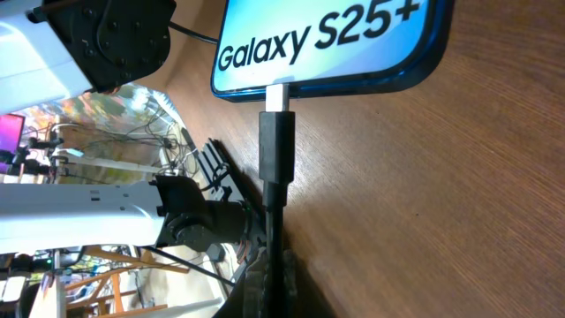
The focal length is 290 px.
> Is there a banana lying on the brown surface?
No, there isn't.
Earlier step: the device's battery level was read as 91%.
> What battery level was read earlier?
91%
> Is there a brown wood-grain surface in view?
Yes, a brown wood-grain surface fills much of the photo.
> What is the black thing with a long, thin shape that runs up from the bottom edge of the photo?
It is a cable with a plug on its end.
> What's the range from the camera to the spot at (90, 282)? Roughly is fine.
233 centimeters
